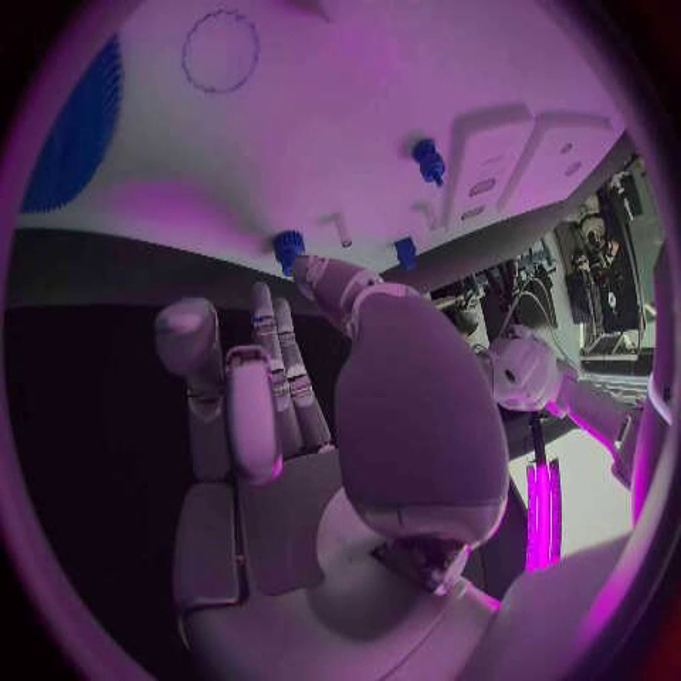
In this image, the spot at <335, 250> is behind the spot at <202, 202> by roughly ninety-four millimetres.
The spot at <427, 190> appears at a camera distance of one hundred fifteen millimetres.
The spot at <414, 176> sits one hundred one millimetres from the camera.
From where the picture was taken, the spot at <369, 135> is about seventy millimetres away.
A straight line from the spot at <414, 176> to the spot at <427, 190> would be twenty-two millimetres long.
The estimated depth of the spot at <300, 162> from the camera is seventy-five millimetres.
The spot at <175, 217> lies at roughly sixty-nine millimetres from the camera.
